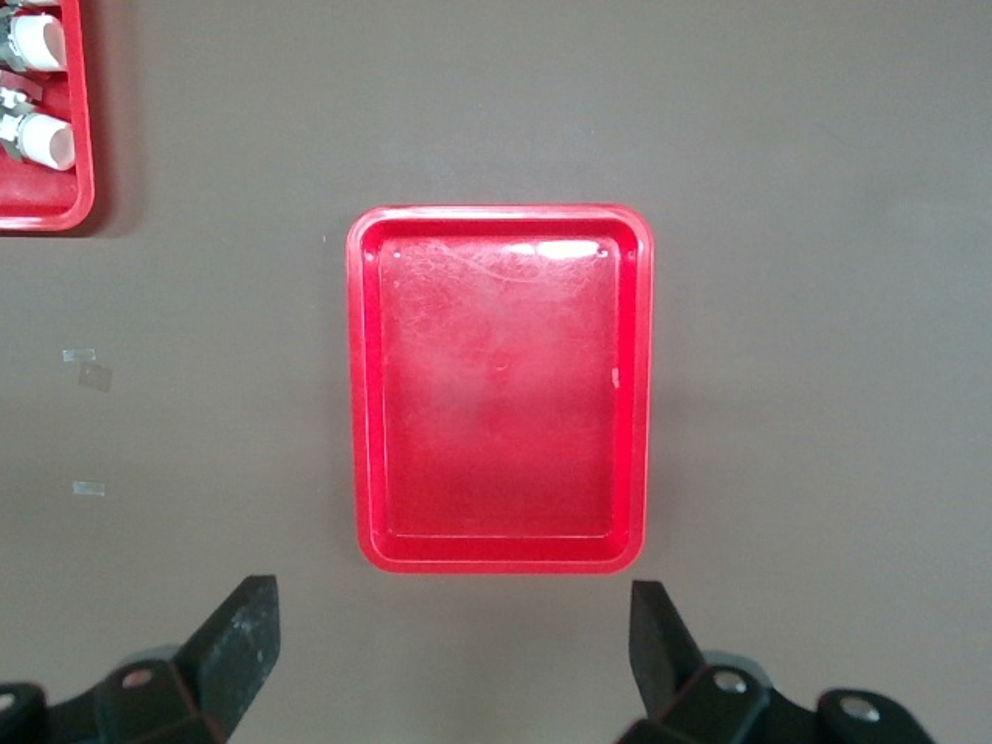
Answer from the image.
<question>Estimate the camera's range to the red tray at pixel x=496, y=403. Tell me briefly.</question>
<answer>The red tray at pixel x=496, y=403 sits 56.5 centimetres from the camera.</answer>
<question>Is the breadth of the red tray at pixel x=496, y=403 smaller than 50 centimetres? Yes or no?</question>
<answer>Yes</answer>
